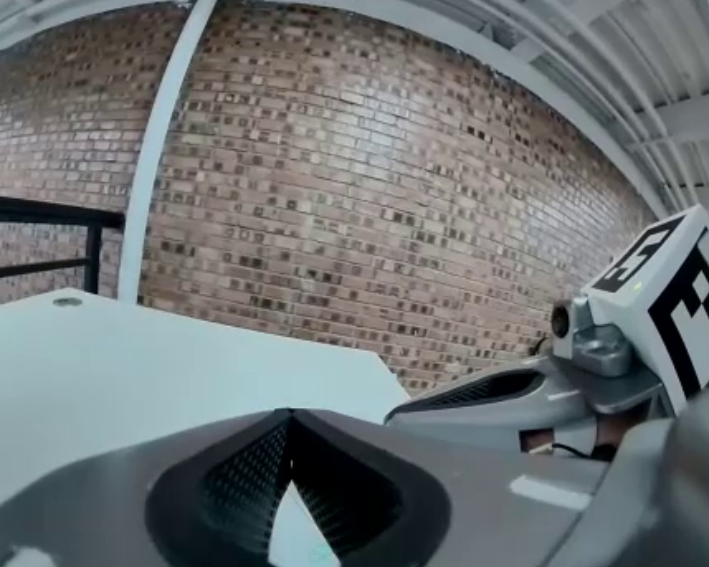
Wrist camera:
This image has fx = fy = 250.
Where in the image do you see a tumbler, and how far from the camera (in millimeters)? tumbler not visible
